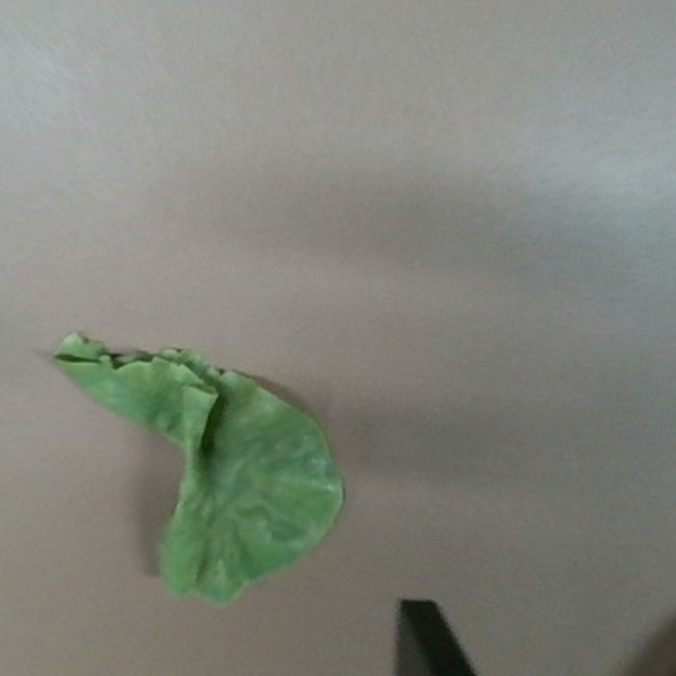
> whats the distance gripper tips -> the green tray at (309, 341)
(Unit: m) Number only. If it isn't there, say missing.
missing
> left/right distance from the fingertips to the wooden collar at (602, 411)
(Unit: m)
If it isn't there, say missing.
missing
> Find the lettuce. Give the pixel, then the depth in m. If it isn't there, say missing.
(232, 470), 0.345 meters
